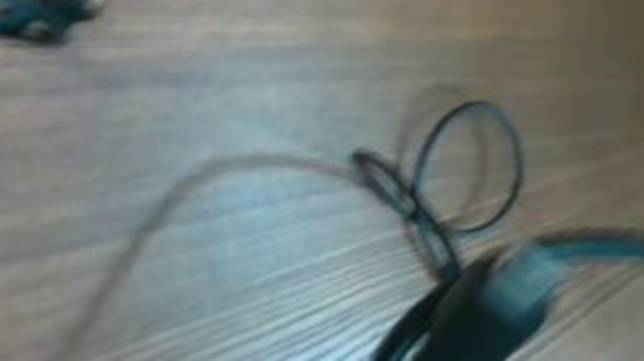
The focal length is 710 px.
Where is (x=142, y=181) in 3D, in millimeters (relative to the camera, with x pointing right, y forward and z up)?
(-79, 343, -2)

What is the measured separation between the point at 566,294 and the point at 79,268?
42.6cm

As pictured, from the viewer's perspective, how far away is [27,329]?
30.8 cm

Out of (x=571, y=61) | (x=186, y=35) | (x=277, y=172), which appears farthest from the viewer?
(x=571, y=61)

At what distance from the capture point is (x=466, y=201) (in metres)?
0.505

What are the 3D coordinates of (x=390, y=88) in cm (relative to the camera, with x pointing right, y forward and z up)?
(4.4, 45.3, 5.8)

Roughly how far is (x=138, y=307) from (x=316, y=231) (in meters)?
0.111

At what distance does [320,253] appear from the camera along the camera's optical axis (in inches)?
16.23

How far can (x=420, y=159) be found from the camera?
0.470 metres

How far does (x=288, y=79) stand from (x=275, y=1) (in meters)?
0.041

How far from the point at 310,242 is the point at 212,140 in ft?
0.266

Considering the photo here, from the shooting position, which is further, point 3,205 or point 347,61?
point 347,61

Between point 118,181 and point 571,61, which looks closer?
point 118,181

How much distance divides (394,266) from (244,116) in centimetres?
14.1

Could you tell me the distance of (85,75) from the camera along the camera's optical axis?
12.93 inches

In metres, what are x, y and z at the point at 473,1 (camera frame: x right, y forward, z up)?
(0.109, 0.511, 0.129)

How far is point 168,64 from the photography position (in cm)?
35.5

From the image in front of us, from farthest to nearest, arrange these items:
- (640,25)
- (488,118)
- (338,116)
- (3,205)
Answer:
(640,25)
(488,118)
(338,116)
(3,205)

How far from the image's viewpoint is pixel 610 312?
2.165 ft

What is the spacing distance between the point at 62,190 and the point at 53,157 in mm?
14

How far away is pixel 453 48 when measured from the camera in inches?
19.49

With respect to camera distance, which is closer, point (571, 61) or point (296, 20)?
point (296, 20)

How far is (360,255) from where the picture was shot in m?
0.432
